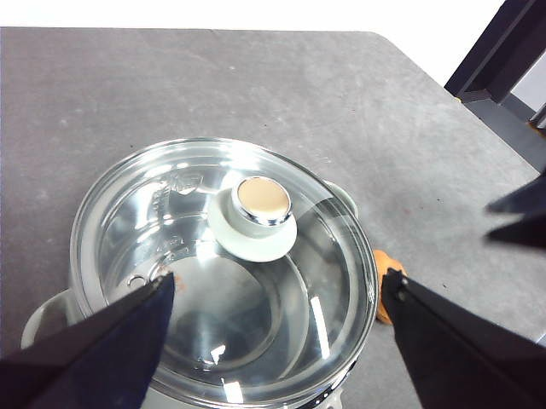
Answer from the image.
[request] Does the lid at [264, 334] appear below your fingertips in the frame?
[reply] yes
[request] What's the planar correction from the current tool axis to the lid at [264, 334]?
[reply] left: 1.4 cm, down: 18.1 cm
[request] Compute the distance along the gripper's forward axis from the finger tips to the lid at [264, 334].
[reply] approx. 19.7 cm
